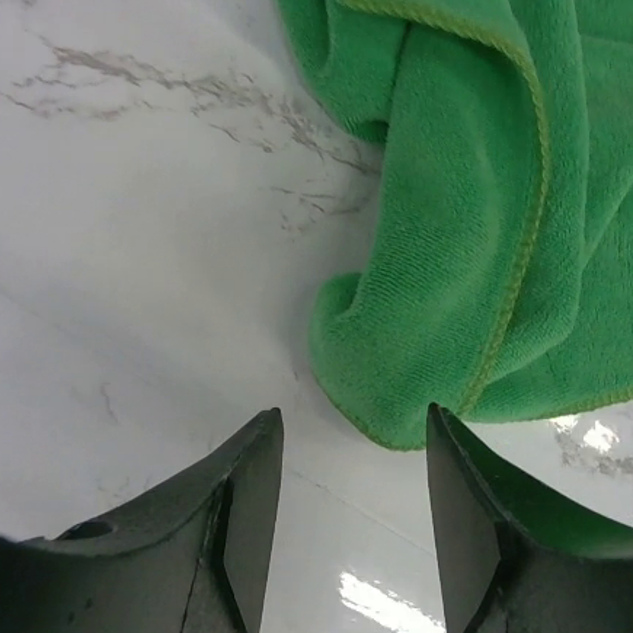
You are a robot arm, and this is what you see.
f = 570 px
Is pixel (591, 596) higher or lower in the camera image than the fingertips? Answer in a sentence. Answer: Pixel (591, 596) is lower in the camera image.
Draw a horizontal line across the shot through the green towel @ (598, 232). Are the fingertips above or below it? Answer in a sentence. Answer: In the shot, the fingertips are below the green towel @ (598, 232).
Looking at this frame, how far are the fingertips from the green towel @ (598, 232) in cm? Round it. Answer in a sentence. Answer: The gap is 11 centimetres.
